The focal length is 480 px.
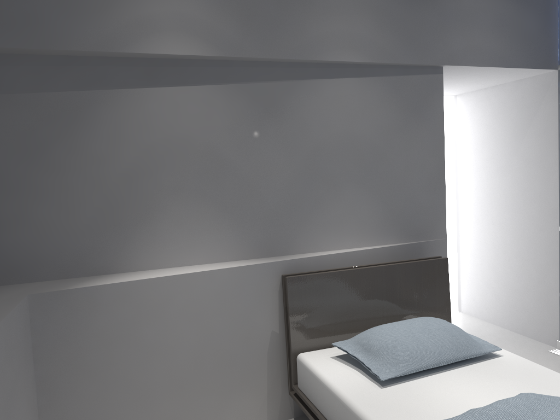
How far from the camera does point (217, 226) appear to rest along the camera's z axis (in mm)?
2660

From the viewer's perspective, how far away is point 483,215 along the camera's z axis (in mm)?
4167

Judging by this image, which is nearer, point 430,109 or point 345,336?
point 345,336

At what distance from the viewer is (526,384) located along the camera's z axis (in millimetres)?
2072

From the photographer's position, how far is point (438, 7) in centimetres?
300

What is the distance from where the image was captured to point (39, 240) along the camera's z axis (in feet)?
7.80

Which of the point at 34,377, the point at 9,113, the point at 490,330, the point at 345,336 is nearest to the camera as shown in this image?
the point at 34,377

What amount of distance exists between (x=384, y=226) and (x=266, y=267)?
85cm

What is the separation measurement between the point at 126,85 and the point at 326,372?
1.73 meters

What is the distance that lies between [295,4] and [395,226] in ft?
4.70

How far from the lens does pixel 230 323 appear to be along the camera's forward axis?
254 centimetres

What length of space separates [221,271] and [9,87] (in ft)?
4.41

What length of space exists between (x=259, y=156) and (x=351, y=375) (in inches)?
49.2

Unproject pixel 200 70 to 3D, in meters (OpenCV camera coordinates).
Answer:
(-0.42, -0.74, 2.58)

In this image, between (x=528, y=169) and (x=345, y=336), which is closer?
(x=345, y=336)

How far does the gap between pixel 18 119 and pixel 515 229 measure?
3519 mm

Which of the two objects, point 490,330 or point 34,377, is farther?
point 490,330

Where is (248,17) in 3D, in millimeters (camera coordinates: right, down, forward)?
(-170, -1021, 2577)

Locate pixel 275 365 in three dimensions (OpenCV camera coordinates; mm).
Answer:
(-26, 854, 2661)

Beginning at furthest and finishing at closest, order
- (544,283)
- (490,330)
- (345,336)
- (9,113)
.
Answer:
(490,330), (544,283), (345,336), (9,113)

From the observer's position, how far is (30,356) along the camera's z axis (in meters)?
2.10

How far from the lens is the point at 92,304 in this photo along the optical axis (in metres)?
2.24

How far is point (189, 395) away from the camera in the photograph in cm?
246
